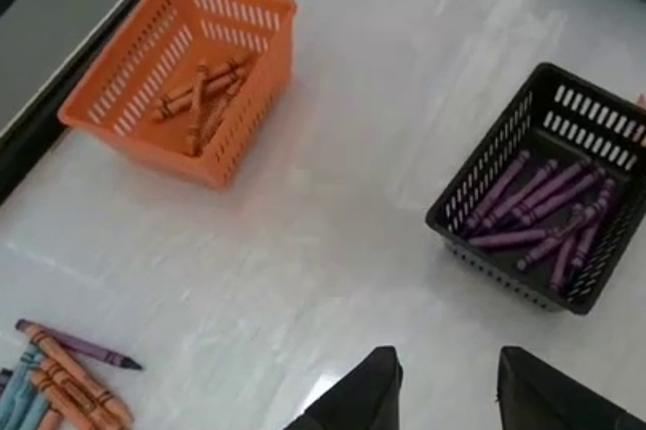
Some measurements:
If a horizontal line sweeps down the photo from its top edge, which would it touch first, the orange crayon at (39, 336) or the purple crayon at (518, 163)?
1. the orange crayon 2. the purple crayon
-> 2
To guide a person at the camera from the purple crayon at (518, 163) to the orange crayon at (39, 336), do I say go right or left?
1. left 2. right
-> 1
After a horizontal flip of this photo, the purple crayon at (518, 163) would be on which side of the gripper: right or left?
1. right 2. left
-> 2
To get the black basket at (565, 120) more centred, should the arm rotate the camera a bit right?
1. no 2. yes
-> 2
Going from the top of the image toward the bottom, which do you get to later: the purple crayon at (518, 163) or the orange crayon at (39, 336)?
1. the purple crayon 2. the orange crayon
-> 2
